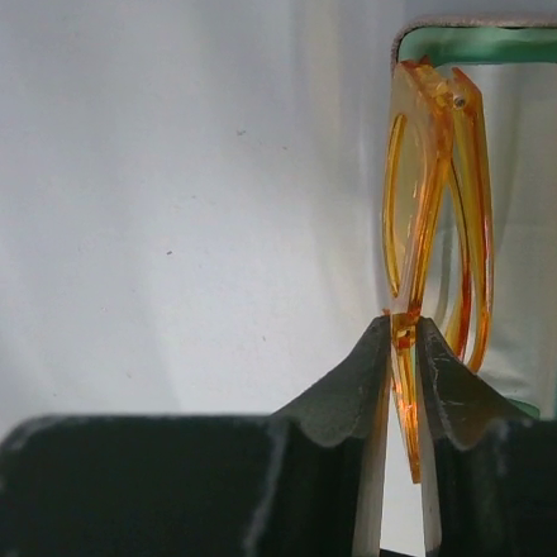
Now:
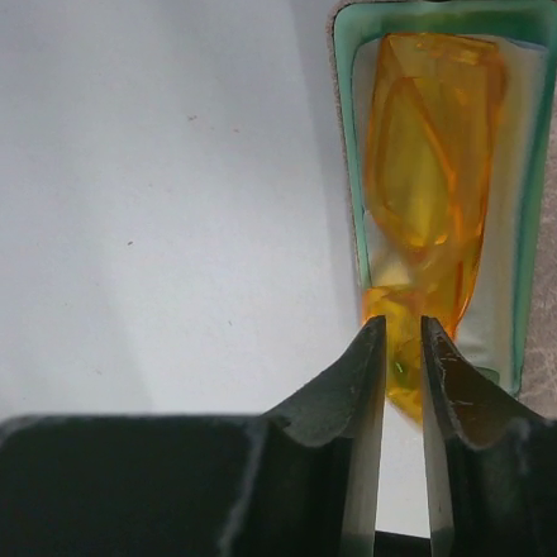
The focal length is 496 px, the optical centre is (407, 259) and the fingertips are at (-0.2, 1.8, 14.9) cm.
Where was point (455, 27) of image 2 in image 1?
[527, 54]
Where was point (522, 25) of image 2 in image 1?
out of view
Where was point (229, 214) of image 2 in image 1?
[272, 231]
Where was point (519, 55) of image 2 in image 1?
out of view
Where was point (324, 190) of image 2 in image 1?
[373, 213]
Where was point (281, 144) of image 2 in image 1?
[332, 165]
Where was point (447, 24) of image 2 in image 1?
[520, 51]
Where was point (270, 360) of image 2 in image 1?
[302, 377]
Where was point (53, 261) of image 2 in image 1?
[92, 265]
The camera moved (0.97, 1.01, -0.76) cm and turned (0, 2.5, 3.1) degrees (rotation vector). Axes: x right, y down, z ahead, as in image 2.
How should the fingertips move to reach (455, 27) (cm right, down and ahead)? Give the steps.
Match in image 1: (527, 54)
Lens distortion: small
Without the rotation = (527, 54) rotated by (0, -2.5, -3.1) degrees = (493, 50)
Parallax in x = 493 - 455 = 38 px
Pixels from centre = 493 - 407 = 86 px
Depth = (focal length * move right - pixels from centre * move ahead) / parallax = (496 * 0.97 - 86 * (-0.76)) / 38 = (481.12 - (-65.36)) / 38 = 546.48 / 38 = 14.4 cm
Right of the camera = (x - centre x) * depth / focal length = (455 - 407) * 14.4 / 496 = 1.4 cm
Down from the camera = (y - centre y) * depth / focal length = (27 - 259) * 14.4 / 496 = -6.7 cm
From the fingertips = (right, down, depth) - fingertips = (1.4, -6.7, 14.4) - (-0.2, 1.8, 14.9) = (1.6, -8.5, -0.5) cm
Is that point where the fingertips would close? no
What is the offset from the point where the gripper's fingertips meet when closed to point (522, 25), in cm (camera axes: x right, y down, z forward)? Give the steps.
Match in image 1: out of view, so can't triangulate
Estimated depth ~ 13.9 cm
Right of the camera = (x - centre x) * depth / focal length = (522 - 407) * 13.9 / 496 = 3.2 cm
Down from the camera = (y - centre y) * depth / focal length = (25 - 259) * 13.9 / 496 = -6.6 cm
From the fingertips = (right, down, depth) - fingertips = (3.2, -6.6, 13.9) - (-0.2, 1.8, 14.9) = (3.4, -8.4, -1.0) cm
Is that point where the fingertips would close? no
